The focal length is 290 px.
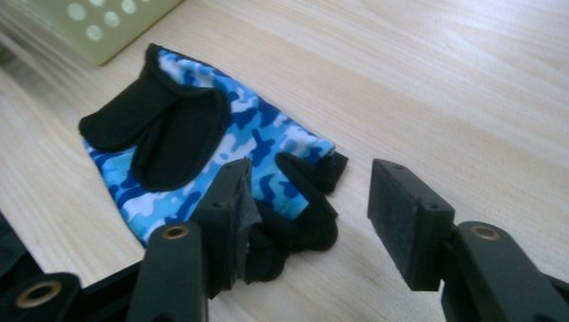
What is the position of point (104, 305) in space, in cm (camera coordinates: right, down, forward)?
(-3.8, 3.0, 6.1)

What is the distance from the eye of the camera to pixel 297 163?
142mm

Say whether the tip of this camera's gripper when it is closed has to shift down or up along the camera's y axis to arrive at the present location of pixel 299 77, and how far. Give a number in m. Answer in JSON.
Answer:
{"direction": "up", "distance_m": 0.059}

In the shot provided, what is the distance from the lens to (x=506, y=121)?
15.1cm

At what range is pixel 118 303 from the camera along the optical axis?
0.203 feet

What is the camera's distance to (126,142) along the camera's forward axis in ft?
0.532

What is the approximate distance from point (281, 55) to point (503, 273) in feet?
0.562

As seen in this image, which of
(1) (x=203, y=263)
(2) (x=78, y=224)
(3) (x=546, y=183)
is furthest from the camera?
(2) (x=78, y=224)

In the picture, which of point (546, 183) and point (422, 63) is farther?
point (422, 63)

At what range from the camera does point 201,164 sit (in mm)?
151

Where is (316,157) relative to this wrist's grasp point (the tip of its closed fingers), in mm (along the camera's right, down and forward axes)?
(7, -8, 32)

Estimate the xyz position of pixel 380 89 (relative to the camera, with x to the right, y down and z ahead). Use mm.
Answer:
(56, -42, 170)

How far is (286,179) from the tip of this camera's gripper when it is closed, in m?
0.029

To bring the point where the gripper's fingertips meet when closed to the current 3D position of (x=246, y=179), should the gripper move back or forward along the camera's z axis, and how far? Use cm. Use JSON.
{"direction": "back", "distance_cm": 1.9}

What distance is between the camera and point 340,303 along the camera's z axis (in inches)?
4.84

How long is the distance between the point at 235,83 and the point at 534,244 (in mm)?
161

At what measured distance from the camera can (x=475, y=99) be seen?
0.159m

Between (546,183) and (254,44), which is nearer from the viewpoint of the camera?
(546,183)

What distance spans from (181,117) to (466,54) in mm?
172

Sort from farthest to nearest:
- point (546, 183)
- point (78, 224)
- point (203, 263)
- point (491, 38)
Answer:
1. point (491, 38)
2. point (78, 224)
3. point (546, 183)
4. point (203, 263)

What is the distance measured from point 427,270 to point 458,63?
5.75 inches

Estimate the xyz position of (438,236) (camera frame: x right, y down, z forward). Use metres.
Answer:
(0.037, 0.018, 0.070)

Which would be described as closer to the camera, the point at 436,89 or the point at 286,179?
the point at 286,179

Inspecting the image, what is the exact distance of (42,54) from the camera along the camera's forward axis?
22.8 cm

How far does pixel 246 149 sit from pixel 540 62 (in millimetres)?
173

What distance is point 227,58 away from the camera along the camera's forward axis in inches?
7.80

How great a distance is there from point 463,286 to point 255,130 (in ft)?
0.372
